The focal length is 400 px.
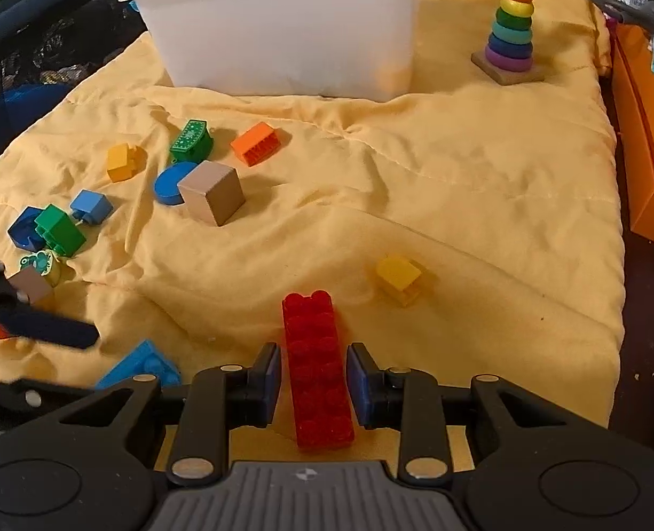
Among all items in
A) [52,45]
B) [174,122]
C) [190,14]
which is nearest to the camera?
[190,14]

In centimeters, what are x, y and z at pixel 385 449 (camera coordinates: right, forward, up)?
(2.4, 14.6, -7.4)

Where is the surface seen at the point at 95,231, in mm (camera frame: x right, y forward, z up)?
(-168, 254, 25)

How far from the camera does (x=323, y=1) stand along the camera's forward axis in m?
0.24

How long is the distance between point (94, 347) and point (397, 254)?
0.18 m

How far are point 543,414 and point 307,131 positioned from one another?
0.26 metres

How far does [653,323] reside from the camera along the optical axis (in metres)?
0.18

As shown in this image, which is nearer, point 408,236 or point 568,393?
point 568,393

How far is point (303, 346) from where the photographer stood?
156 mm

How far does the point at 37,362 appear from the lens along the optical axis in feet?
0.62

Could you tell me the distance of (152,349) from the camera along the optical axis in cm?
17.9

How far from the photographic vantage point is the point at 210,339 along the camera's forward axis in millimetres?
192

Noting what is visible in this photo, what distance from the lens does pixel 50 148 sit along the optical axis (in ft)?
1.05

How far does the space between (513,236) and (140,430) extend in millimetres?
211

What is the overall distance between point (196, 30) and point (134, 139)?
110 millimetres

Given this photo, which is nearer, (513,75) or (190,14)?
(190,14)

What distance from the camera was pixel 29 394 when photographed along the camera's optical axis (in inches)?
4.44

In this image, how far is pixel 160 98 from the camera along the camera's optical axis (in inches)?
13.42

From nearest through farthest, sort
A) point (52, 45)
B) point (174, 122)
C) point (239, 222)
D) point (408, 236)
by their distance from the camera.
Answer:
point (408, 236)
point (239, 222)
point (174, 122)
point (52, 45)

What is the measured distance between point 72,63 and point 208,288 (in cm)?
104.7

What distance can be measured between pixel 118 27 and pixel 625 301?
4.143 ft

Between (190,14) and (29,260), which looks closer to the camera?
(29,260)

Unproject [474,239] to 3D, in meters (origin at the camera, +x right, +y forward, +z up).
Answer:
(0.084, 0.214, 0.015)
